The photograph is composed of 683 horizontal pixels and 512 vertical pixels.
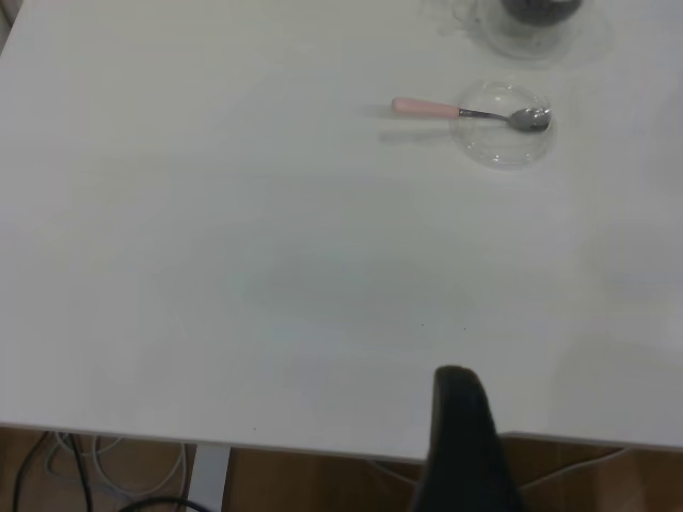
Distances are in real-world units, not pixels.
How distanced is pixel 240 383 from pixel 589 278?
27.8 centimetres

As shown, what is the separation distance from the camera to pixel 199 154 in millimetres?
546

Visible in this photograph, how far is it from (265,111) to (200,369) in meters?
0.23

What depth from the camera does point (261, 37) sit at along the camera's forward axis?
0.60m

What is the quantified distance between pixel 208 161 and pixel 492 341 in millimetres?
271

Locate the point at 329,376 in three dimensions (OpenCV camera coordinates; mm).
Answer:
(-14, 81, 472)

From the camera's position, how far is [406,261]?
51.2 cm

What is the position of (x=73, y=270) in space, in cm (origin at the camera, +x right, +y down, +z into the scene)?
(-20.8, 0.5, 49.8)

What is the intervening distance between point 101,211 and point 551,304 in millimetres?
358

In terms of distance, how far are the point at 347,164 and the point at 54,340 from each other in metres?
0.26

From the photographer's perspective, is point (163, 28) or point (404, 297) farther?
point (163, 28)

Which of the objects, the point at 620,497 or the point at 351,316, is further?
the point at 620,497

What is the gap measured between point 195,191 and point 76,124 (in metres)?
0.12

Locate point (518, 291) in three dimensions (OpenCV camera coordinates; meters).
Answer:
(0.131, 0.022, 0.505)

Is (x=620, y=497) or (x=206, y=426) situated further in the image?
(x=620, y=497)

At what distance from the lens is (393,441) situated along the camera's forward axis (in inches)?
17.93

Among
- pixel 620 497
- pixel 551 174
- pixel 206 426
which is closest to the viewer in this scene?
pixel 206 426

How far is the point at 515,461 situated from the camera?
1.25m

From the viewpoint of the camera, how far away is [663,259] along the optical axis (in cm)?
52.1

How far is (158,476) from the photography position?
4.184ft

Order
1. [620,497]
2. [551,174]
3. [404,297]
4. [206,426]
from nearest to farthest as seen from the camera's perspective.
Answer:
1. [206,426]
2. [404,297]
3. [551,174]
4. [620,497]

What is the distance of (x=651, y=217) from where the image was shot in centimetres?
53.7

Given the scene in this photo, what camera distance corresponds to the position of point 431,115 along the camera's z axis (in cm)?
57.2
